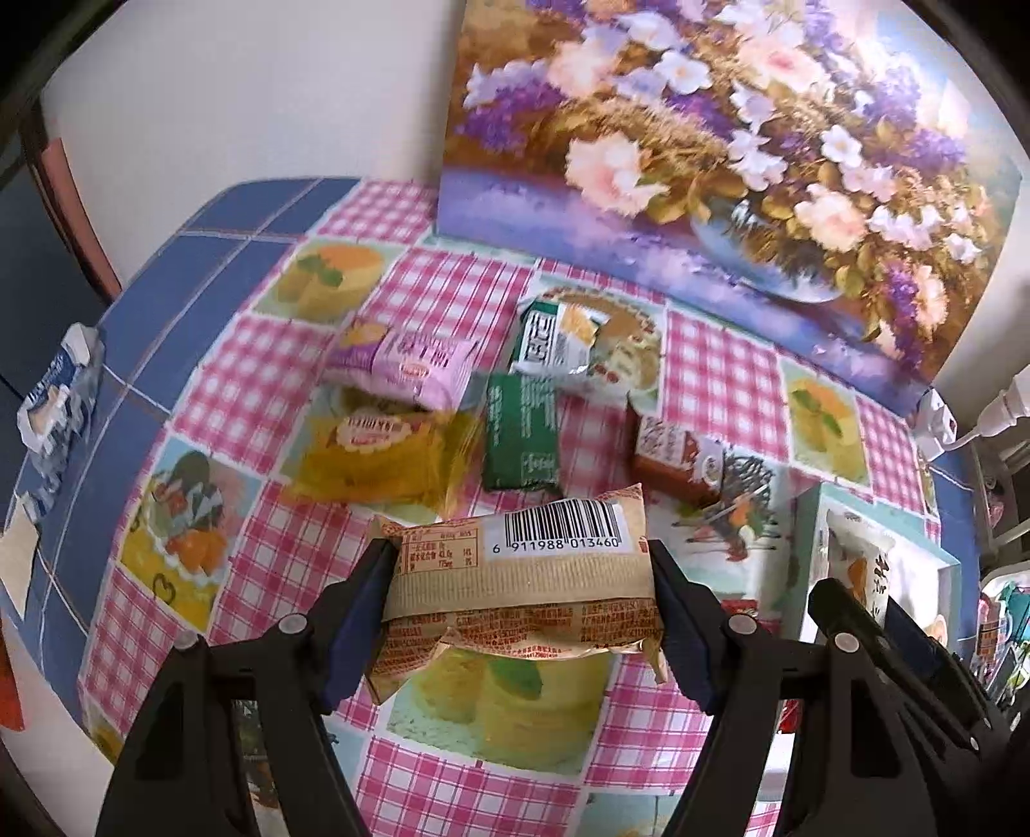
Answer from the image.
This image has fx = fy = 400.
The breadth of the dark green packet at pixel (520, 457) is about 4.2 cm.
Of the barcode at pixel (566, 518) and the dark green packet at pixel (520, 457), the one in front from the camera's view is the barcode.
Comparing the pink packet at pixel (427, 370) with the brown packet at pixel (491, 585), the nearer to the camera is the brown packet.
